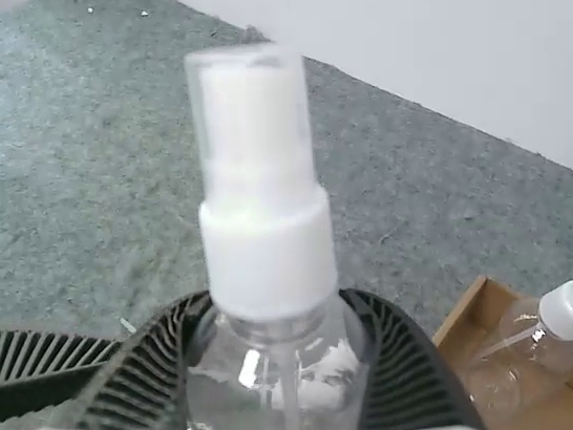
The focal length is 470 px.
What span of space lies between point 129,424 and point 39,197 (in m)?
0.449

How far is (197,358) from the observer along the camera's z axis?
10.8 cm

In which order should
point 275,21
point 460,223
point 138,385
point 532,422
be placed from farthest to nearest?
point 275,21, point 460,223, point 532,422, point 138,385

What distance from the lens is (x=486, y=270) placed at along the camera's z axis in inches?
17.48

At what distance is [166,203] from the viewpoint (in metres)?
0.476

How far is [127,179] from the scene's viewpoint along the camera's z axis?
1.635ft

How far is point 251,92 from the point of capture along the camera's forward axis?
0.092m

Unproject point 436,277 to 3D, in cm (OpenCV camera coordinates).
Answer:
(13.9, 5.8, 43.8)

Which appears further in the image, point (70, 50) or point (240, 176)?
point (70, 50)

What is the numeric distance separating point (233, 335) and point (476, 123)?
1.796 feet

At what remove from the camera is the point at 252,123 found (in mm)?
94

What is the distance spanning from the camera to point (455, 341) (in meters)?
0.379

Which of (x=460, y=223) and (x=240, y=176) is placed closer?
(x=240, y=176)

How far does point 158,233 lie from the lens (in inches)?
17.74

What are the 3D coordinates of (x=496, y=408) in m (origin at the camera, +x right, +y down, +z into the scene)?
(0.148, 0.136, 0.332)

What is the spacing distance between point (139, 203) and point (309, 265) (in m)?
0.404

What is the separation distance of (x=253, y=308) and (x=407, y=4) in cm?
53.9
